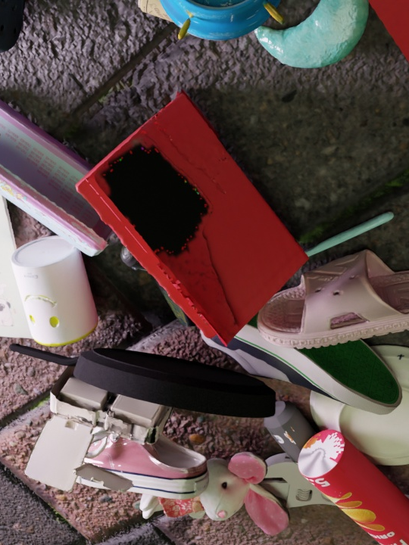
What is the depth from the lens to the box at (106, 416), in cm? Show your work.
Opposite edges: (106, 390), (63, 490)
Actual size parallel to the image plane ≈ 13.2 cm
Size in pixels = sqrt((106 - 63)^2 + (490 - 390)^2) = 109 px
Focal length ≈ 690 px
Distance from the camera = focal length * actual size / size in pixels = 690 * 13.2 / 109 = 83.6 cm
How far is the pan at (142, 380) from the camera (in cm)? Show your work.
Opposite edges: (11, 349), (275, 403)
Actual size parallel to the image plane ≈ 31.2 cm
Size in pixels = sqrt((275 - 11)^2 + (403 - 349)^2) = 269 px
Distance from the camera = focal length * actual size / size in pixels = 690 * 31.2 / 269 = 80.0 cm
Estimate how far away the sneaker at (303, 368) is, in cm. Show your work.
Opposite edges: (202, 333), (401, 397)
Actual size parallel to the image plane ≈ 23.8 cm
Size in pixels = sqrt((401 - 202)^2 + (397 - 333)^2) = 209 px
Distance from the camera = focal length * actual size / size in pixels = 690 * 23.8 / 209 = 78.6 cm
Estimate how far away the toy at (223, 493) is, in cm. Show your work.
Opposite edges: (141, 497), (288, 517)
Actual size parallel to the image plane ≈ 20.0 cm
Size in pixels = sqrt((288 - 141)^2 + (517 - 497)^2) = 148 px
Distance from the camera = focal length * actual size / size in pixels = 690 * 20.0 / 148 = 93.2 cm
